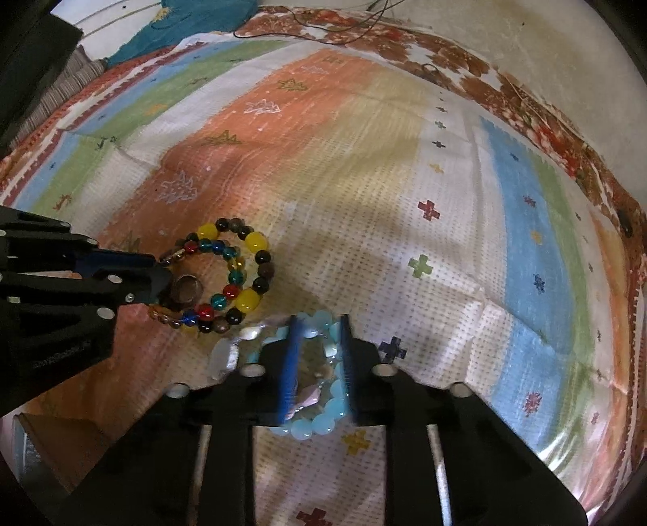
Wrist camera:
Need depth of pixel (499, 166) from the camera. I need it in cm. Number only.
24.3
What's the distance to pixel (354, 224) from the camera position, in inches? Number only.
6.4
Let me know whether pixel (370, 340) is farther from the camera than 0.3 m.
No
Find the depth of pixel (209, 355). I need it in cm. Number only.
12.1
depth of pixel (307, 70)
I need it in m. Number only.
0.277
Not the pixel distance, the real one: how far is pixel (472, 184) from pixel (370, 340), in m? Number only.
0.189
